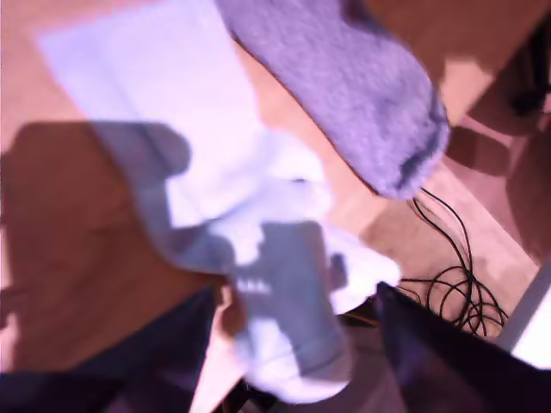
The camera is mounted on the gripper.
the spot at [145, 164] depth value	21.7 cm
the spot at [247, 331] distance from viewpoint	17.7 cm
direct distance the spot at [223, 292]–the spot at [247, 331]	5.4 cm
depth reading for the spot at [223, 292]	22.8 cm
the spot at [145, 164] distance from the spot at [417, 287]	109.5 cm
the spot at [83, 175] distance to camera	21.2 cm
